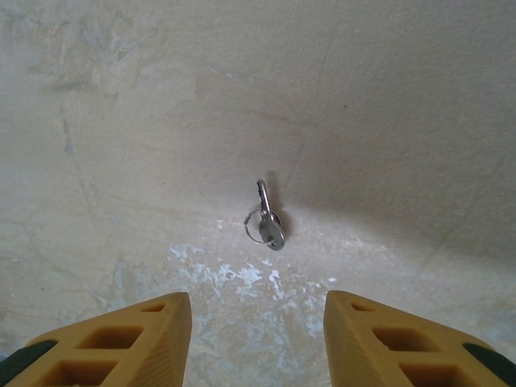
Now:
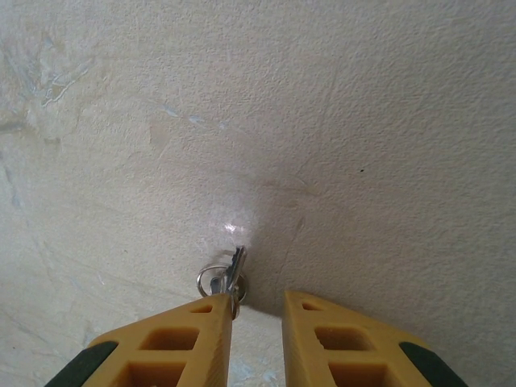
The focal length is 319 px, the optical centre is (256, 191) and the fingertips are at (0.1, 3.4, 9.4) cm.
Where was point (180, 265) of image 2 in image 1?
[208, 189]
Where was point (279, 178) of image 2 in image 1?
[289, 114]
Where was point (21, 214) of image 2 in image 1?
[72, 159]
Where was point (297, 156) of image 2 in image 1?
[303, 98]
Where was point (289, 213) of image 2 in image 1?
[295, 140]
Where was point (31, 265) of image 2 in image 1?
[74, 205]
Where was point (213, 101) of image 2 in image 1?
[245, 61]
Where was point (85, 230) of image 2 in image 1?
[129, 168]
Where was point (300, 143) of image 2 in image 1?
[305, 88]
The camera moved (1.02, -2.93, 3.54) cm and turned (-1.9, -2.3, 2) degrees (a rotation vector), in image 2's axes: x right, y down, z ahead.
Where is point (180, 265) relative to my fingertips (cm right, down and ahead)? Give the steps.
Match in image 1: (208, 189)
Lens distortion: small
With the camera's turn undone = (208, 189) rotated by (1.9, 2.3, -2) degrees = (221, 180)
Parallax in y = 180 - 265 = -85 px
Pixels from centre = 180 - 191 = -11 px
Depth = (focal length * move down - pixels from centre * move ahead) / parallax = (319 * (-2.93) - (-11) * 3.54) / (-85) = (-934.67 - (-38.94)) / (-85) = -895.73 / (-85) = 10.5 cm
Right of the camera = (x - centre x) * depth / focal length = (180 - 256) * 10.5 / 319 = -2.5 cm
Down from the camera = (y - centre y) * depth / focal length = (265 - 191) * 10.5 / 319 = 2.4 cm
From the fingertips = (right, down, depth) - fingertips = (-2.5, 2.4, 10.5) - (0.1, 3.4, 9.4) = (-2.6, -1.0, 1.1) cm
Between the fingers? maybe
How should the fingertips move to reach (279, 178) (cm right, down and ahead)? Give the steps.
Match in image 1: (289, 114)
Lens distortion: small
With the camera's turn undone = (289, 114) rotated by (1.9, 2.3, -2) degrees = (299, 101)
Parallax in y = 101 - 178 = -77 px
Pixels from centre = 101 - 191 = -90 px
Depth = (focal length * move down - pixels from centre * move ahead) / parallax = (319 * (-2.93) - (-90) * 3.54) / (-77) = (-934.67 - (-318.6)) / (-77) = -616.07 / (-77) = 8.0 cm
Right of the camera = (x - centre x) * depth / focal length = (279 - 256) * 8.0 / 319 = 0.6 cm
Down from the camera = (y - centre y) * depth / focal length = (178 - 191) * 8.0 / 319 = -0.3 cm
From the fingertips = (right, down, depth) - fingertips = (0.6, -0.3, 8.0) - (0.1, 3.4, 9.4) = (0.5, -3.7, -1.4) cm
Between the fingers? no
